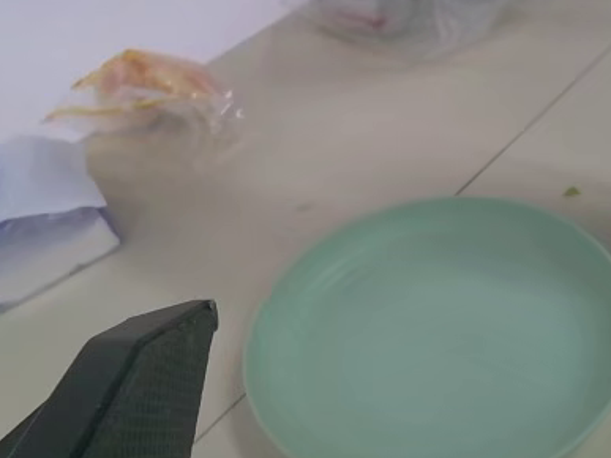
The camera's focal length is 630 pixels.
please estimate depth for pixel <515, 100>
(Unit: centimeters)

The camera is 47.3 centimeters from pixel <515, 100>.

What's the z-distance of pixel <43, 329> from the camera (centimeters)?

The camera is 42.5 centimeters from pixel <43, 329>.

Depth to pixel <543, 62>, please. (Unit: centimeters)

Approximately 50.6 centimeters.

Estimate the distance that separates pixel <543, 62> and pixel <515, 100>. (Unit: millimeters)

The distance is about 62 millimeters.

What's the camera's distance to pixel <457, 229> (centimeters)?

36.0 centimeters, roughly.

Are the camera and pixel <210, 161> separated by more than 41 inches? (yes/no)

no

